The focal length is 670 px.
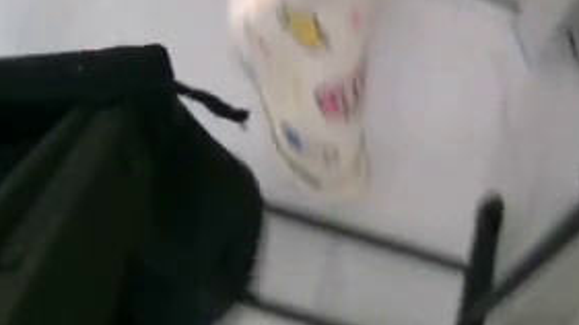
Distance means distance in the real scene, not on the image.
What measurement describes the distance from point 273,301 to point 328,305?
0.270ft

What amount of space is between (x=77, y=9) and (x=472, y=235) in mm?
784

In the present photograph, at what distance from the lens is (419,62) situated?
1.209 m

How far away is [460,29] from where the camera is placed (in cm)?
124.7

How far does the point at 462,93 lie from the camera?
1.188 metres

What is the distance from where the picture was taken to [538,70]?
4.016 feet

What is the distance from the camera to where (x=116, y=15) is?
119.7 cm

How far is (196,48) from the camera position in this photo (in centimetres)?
118.6

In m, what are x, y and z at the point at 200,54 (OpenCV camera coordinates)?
(-0.152, -0.193, 1.180)

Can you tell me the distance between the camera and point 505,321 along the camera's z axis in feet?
3.349

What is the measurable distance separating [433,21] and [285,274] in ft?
1.867

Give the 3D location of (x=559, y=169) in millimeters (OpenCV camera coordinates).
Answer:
(477, 13, 1133)

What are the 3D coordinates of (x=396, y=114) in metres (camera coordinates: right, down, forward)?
(0.190, -0.087, 1.158)

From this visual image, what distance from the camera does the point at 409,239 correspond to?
1.063 meters

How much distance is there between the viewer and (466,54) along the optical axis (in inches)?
48.23

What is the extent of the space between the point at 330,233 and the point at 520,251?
30.7cm
